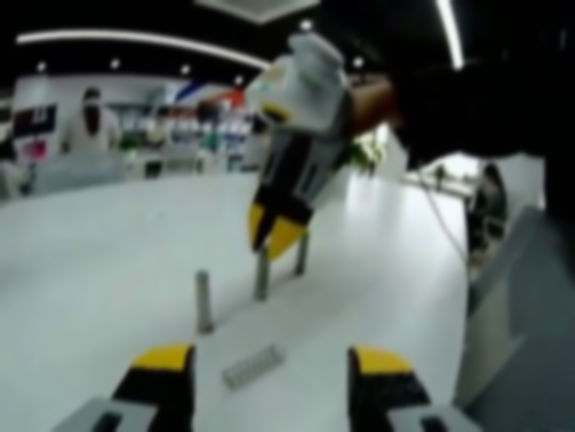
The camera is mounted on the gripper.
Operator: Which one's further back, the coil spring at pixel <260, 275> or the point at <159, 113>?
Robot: the point at <159, 113>
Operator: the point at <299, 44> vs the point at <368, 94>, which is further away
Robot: the point at <368, 94>
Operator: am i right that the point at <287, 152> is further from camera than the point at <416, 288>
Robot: no
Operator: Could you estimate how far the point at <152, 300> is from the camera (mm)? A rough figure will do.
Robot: 234 mm
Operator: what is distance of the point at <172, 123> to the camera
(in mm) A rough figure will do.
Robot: 3944 mm
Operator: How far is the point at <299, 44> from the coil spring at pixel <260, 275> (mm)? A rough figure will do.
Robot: 221 mm
